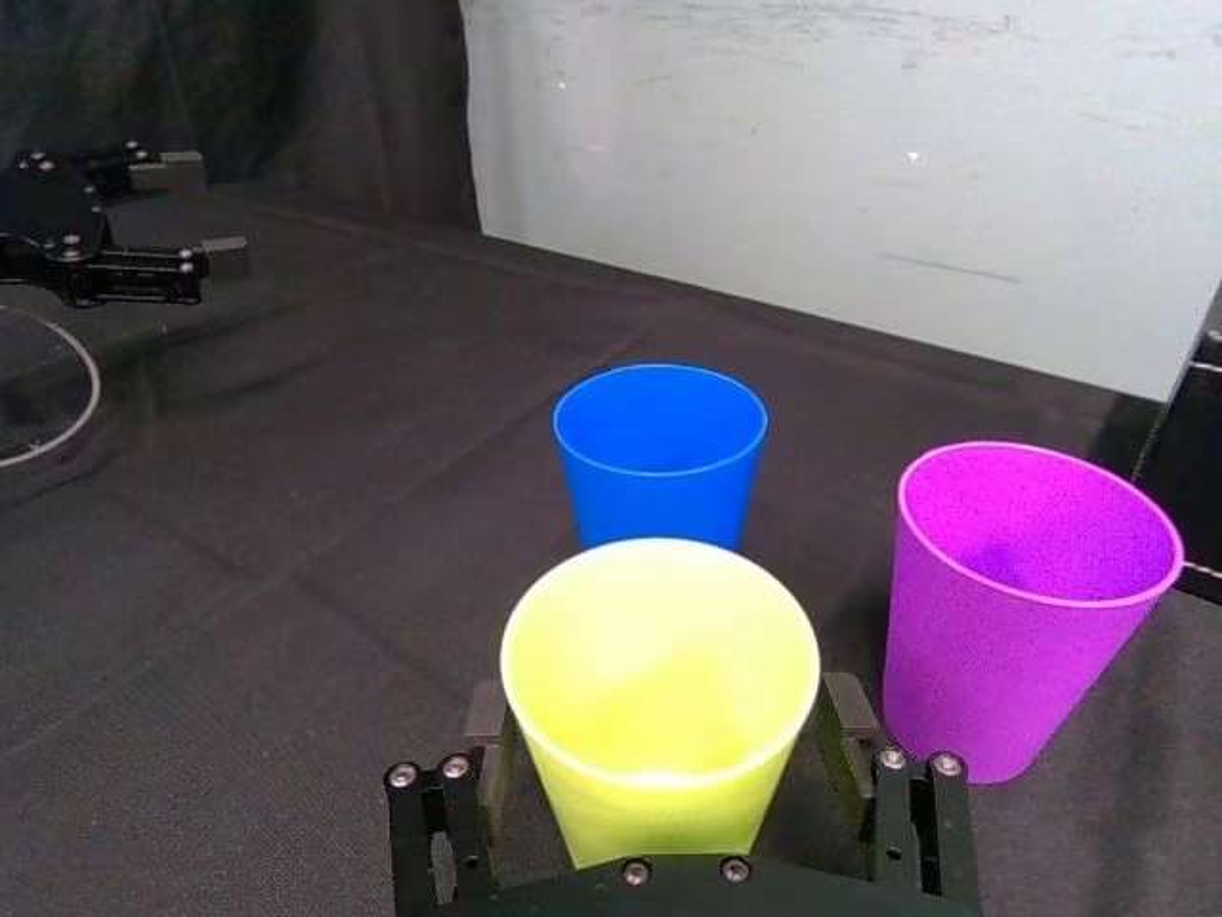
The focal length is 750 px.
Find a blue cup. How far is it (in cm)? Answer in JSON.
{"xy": [659, 440], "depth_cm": 26.8}
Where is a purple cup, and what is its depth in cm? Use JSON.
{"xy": [1033, 558], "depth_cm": 21.9}
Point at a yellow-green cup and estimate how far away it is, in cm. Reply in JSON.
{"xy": [659, 658], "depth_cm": 18.4}
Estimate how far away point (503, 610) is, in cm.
27.4
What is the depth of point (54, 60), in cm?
63.9
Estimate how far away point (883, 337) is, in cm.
44.6
